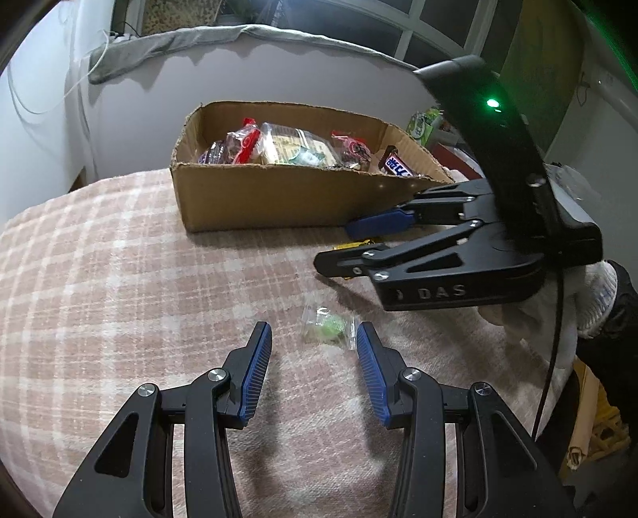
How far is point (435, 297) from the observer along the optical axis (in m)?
0.097

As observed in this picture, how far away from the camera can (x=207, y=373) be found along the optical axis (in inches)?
2.91

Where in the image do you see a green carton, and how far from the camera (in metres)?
(424,123), 0.732 metres

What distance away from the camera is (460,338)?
167 millimetres

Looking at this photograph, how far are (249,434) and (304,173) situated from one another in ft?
0.540

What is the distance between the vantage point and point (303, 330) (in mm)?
152

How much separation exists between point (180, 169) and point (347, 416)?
0.183m

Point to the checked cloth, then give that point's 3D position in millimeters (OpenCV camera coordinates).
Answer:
[119, 287], at (-142, 16, 137)

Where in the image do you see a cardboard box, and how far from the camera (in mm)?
[278, 199], 176 mm

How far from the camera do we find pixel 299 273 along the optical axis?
0.181m

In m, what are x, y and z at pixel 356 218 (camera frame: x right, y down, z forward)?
(0.038, -0.042, 0.216)

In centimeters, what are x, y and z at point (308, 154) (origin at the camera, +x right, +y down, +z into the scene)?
(-0.5, -9.8, 20.0)

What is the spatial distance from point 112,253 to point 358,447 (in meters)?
0.225

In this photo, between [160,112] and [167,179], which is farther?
[160,112]

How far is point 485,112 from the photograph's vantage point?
0.203 feet

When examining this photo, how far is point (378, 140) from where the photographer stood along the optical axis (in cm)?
32.3

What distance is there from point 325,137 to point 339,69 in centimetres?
46.9

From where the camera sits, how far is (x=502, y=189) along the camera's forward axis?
0.254 ft

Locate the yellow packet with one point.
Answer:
(359, 244)

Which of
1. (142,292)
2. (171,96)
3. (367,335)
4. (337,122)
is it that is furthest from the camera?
(171,96)

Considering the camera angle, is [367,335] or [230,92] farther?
[230,92]
